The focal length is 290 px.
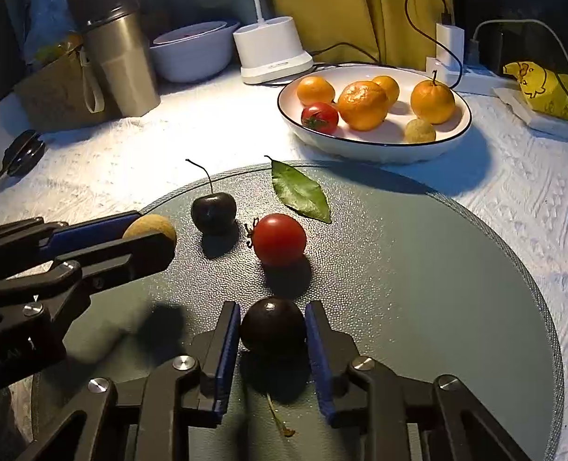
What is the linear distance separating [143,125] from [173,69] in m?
0.117

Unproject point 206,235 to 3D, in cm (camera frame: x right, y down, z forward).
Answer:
(-5.0, 0.3, 18.0)

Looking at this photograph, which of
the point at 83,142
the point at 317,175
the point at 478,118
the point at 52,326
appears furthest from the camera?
the point at 83,142

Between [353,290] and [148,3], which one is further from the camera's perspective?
[148,3]

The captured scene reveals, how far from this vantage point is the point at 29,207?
0.813 feet

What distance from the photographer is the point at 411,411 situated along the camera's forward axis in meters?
0.062

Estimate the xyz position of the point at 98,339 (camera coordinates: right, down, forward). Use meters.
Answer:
(-0.110, 0.065, 0.137)

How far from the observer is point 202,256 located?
6.66 inches

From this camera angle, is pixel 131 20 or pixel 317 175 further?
pixel 131 20

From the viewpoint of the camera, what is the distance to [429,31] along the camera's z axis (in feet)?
0.955

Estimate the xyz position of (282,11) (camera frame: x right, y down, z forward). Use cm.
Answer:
(0.2, -33.5, 34.8)

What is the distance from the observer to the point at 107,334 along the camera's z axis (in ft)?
0.457

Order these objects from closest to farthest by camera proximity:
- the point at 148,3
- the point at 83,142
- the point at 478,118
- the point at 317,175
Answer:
the point at 317,175 → the point at 478,118 → the point at 83,142 → the point at 148,3

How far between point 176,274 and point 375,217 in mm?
126

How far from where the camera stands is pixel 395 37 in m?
0.326

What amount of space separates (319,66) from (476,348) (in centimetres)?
39.6

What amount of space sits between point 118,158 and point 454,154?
0.333 metres

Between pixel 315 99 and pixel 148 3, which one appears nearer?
pixel 315 99

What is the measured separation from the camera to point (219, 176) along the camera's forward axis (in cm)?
22.1

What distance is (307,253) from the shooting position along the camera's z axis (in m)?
0.160

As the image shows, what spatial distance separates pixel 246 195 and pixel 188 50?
28.2 cm

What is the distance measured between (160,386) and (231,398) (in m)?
0.060

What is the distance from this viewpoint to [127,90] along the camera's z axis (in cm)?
31.0
